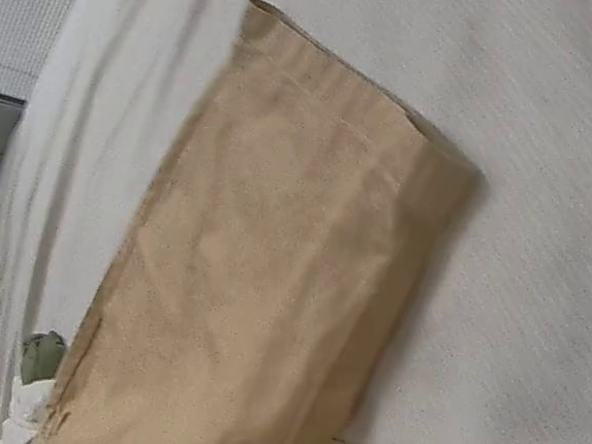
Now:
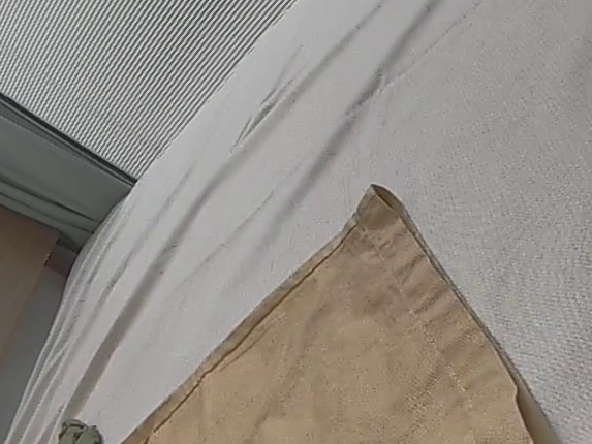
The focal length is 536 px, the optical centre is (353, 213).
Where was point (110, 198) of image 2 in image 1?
[5, 125]
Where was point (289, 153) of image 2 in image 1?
[168, 8]
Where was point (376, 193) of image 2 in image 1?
[254, 6]
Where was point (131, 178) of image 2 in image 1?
[20, 99]
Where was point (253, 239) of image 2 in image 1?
[152, 97]
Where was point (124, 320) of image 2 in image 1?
[51, 225]
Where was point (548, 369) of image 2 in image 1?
[432, 92]
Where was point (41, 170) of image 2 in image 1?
out of view
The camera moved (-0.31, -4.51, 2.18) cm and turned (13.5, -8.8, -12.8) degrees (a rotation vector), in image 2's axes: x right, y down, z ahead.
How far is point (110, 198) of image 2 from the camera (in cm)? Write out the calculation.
Match in image 1: (5, 125)
Lens distortion: too large to triangulate
Depth: about 135.3 cm
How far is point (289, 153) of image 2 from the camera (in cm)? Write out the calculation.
Match in image 1: (168, 8)
Lens distortion: too large to triangulate
Depth: about 51.9 cm
